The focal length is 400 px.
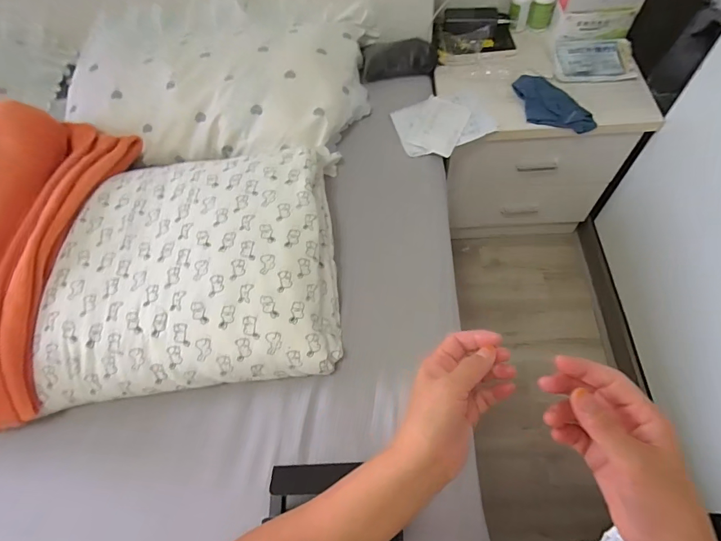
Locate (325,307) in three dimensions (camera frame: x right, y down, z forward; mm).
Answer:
(-57, 60, 656)

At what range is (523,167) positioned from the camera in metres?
0.99

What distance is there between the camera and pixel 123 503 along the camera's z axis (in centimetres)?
63.5

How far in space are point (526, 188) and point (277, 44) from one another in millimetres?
704

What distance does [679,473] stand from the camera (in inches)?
9.69

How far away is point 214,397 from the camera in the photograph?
0.65 m

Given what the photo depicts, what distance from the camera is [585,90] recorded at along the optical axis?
2.940 feet

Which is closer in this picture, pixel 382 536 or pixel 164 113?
pixel 382 536

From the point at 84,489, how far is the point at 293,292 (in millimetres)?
476

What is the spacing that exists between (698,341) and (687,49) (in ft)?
2.27

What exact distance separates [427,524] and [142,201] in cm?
68.2

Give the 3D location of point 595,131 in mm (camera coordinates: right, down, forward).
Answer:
(524, -310, 877)

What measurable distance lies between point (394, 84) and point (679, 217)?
71.9 centimetres

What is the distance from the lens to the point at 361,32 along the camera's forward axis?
967 mm

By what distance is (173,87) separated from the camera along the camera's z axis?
32.83 inches

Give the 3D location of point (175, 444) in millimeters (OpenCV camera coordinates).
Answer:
(-290, 275, 644)

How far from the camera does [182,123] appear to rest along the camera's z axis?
83.2 cm

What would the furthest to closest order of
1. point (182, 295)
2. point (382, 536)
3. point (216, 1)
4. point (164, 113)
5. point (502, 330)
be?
point (502, 330) > point (216, 1) > point (164, 113) > point (182, 295) > point (382, 536)

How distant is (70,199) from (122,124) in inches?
8.47

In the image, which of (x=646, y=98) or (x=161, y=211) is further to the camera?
(x=646, y=98)

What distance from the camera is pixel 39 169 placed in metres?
0.76

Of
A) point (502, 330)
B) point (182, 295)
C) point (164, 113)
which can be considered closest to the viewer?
point (182, 295)

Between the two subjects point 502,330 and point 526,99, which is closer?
point 526,99
